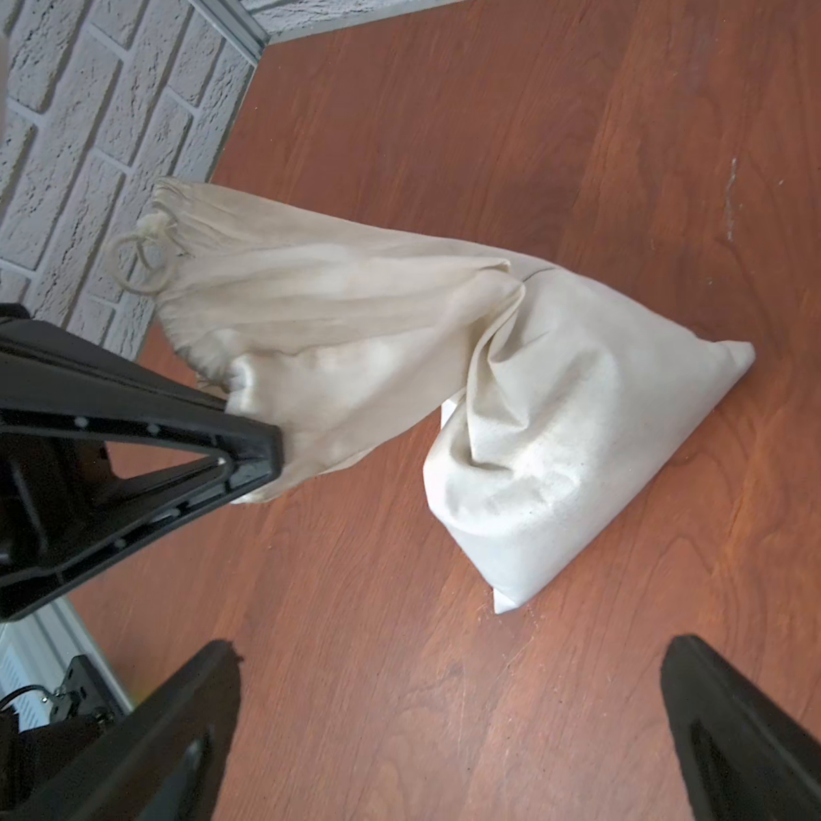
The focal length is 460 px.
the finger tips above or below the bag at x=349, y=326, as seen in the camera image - below
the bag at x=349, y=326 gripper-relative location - left 0.039 metres; up 0.037 metres; forward 0.095 metres
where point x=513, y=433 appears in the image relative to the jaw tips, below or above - above
